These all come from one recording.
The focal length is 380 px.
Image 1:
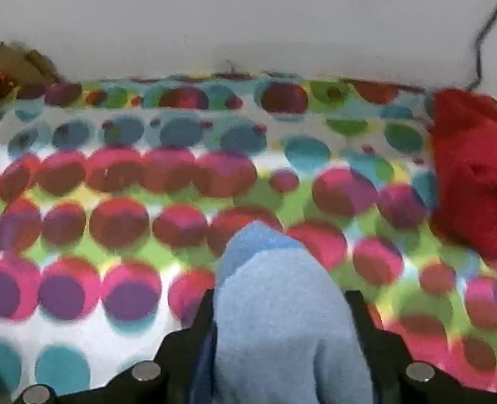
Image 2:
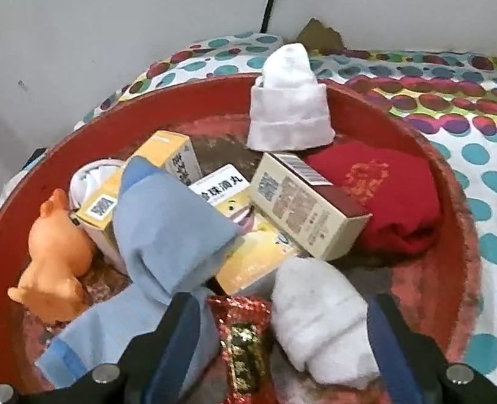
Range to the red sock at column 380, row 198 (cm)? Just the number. 19.4
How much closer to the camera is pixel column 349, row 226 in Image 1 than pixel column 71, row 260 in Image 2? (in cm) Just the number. 4.5
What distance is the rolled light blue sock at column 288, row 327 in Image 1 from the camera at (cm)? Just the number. 8.7
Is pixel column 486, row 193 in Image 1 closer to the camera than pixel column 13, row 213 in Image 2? Yes.
